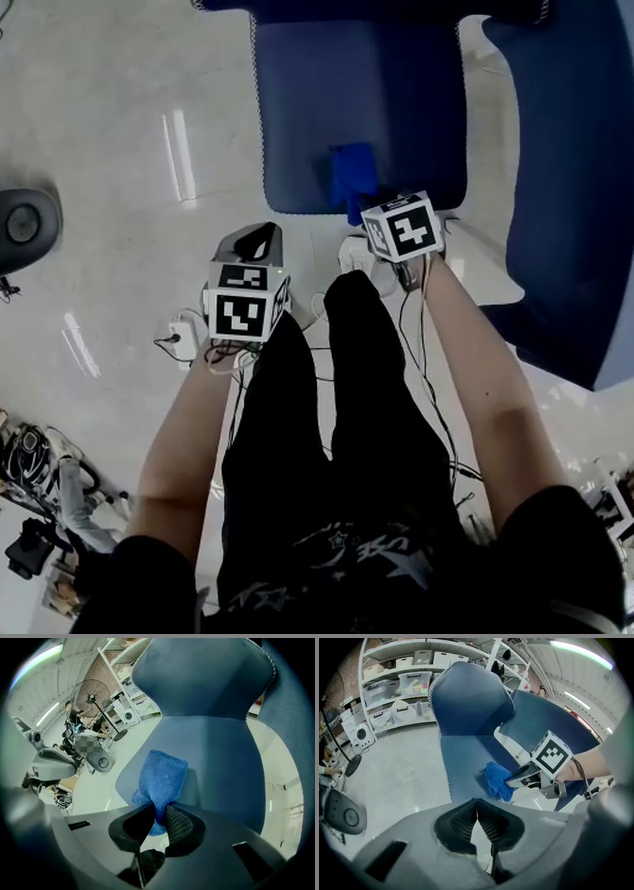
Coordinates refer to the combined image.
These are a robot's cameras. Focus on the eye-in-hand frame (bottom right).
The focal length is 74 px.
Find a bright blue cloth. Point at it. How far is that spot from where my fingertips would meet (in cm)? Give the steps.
Where the fingertips would meet: pixel (481, 797), depth ≈ 11.0 cm
Bright blue cloth: pixel (497, 780), depth ≈ 23.7 cm
Forward = object depth - fingertip depth = 23.7 - 11.0 = 12.7 cm
Right of the fingertips ≈ 6.3 cm
Down from the fingertips ≈ 0.2 cm
Total distance = √(forward² + right² + down²) = √(12.7² + 6.3² + 0.2²) = 14.2 cm
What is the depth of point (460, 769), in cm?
28.1
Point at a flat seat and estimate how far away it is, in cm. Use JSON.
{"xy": [467, 761], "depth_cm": 31.4}
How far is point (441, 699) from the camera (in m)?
0.227
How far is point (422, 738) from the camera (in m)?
0.937
